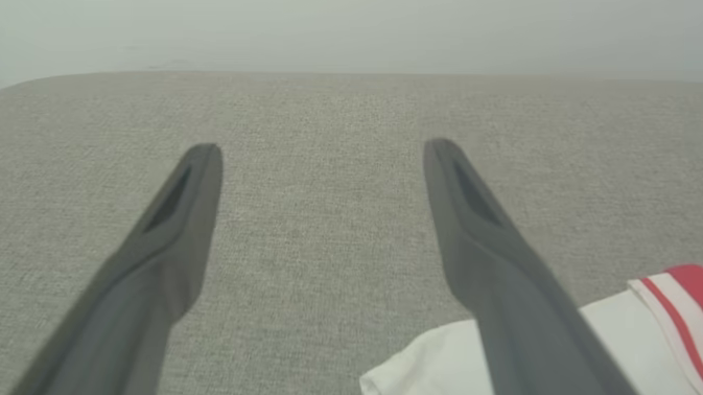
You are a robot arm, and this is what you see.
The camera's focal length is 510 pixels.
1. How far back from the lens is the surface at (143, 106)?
Close to 0.396 meters.
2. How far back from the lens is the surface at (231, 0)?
Close to 0.609 meters.
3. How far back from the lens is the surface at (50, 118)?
Close to 0.388 meters.
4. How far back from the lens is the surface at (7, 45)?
Close to 0.694 meters.
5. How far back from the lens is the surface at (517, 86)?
Close to 0.409 meters.
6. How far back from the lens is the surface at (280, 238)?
Close to 0.268 meters.
